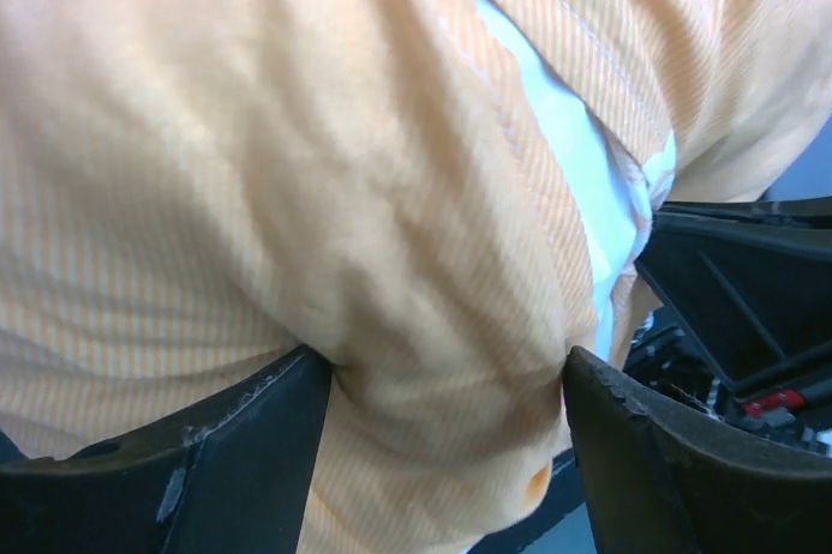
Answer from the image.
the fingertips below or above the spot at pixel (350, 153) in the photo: below
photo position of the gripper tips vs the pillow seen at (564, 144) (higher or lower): lower
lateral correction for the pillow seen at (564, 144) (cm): right by 3
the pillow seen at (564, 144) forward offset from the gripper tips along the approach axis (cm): 3
